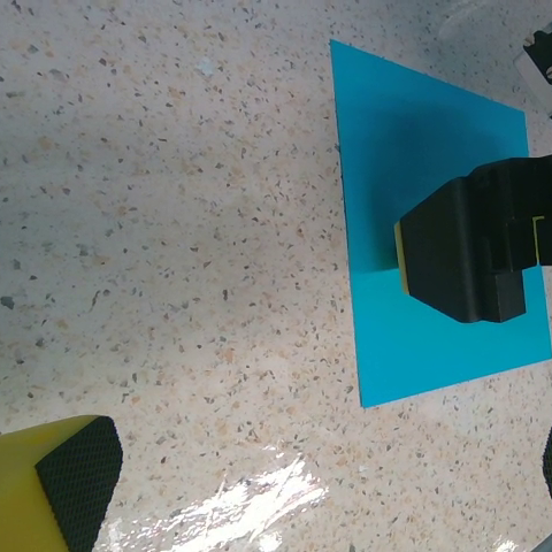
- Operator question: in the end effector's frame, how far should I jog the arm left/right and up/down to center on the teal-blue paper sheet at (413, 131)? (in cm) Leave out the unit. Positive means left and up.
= [-4.7, 2.8]
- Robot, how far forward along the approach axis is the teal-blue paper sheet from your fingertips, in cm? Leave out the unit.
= 20.9
